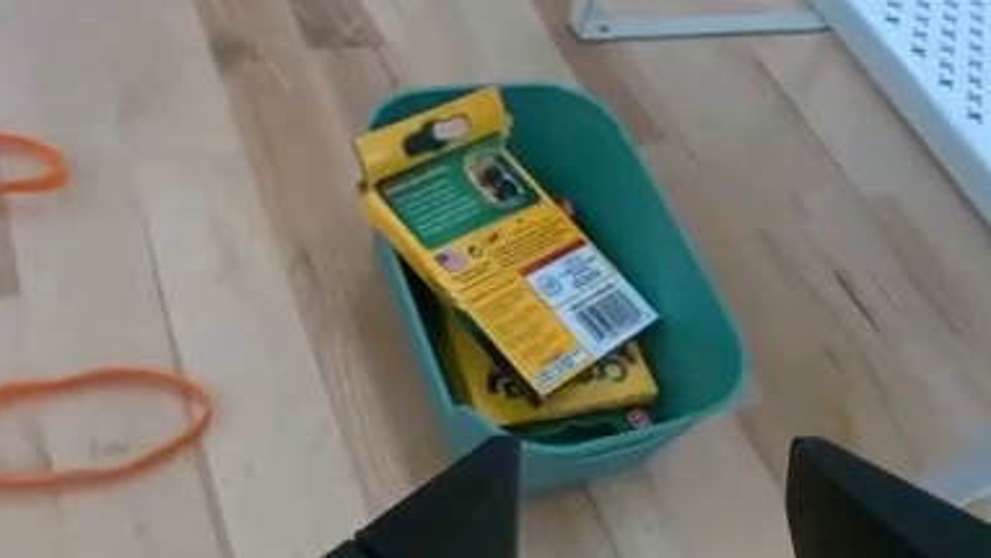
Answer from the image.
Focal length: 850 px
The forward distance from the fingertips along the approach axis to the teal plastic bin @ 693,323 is 20.2 centimeters.
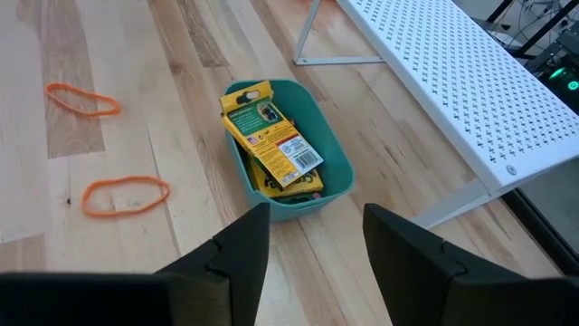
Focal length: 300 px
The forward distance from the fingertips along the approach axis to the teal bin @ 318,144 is 23.4 centimeters.
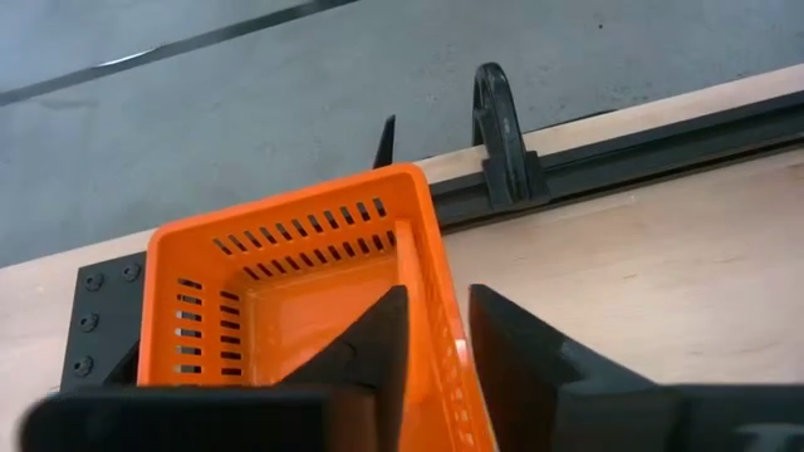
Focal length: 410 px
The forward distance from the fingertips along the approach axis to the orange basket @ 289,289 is 8.2 centimeters.
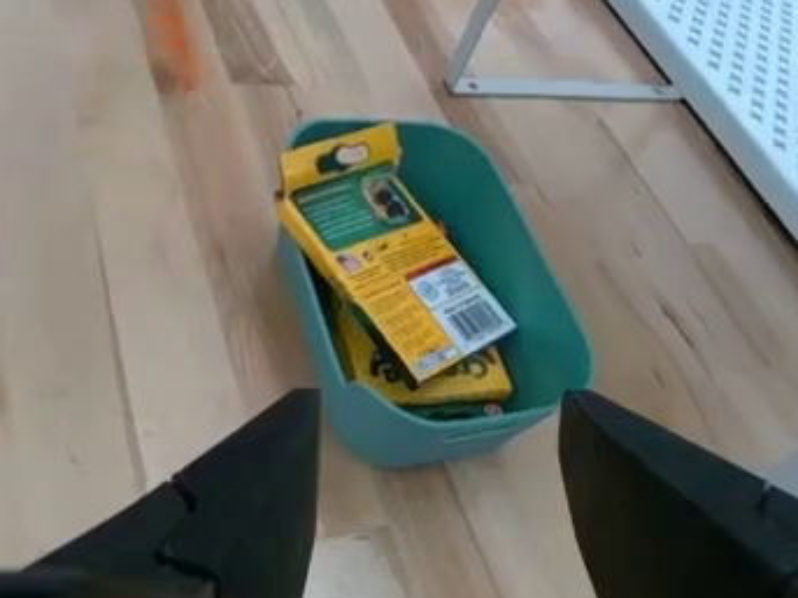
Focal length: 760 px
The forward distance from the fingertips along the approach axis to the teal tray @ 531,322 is 21.8 centimeters.
